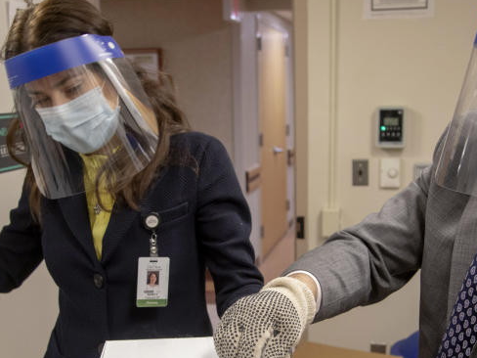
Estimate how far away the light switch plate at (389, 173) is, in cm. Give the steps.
Edges: (390, 157), (389, 189)
Actual span ≈ 13.3 cm
Apparent span = √((390 − 389)² + (189 − 157)²) = 32 px
Focal length ≈ 690 px
Distance from the camera = focal length × actual span / apparent span = 690 × 13.3 / 32 = 286.8 cm
